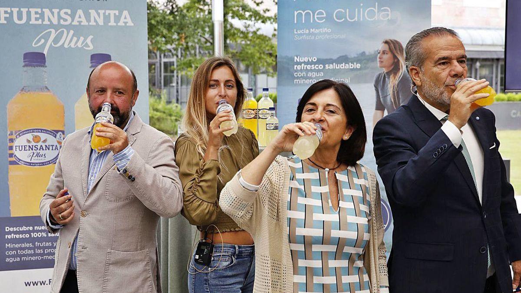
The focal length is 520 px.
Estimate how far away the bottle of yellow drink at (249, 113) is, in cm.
335.4
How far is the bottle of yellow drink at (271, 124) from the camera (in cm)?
322.5
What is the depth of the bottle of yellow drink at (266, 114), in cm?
332.2
